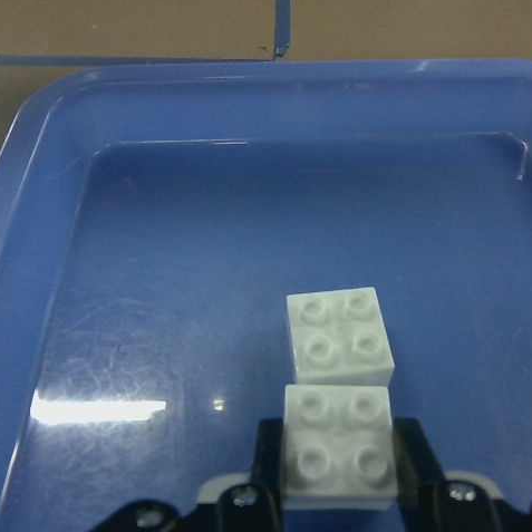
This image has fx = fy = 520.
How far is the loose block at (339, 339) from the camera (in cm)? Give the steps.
True span: about 3.1 cm
Endpoints: (291, 344), (386, 335)
Span in the image = sqrt((386 - 291)^2 + (344 - 335)^2) = 95 px
Depth = focal length * true span / span in the image = 520 * 3.1 / 95 = 17.0 cm
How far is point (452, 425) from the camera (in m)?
0.18
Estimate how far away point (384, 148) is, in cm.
26.2
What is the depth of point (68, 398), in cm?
18.1
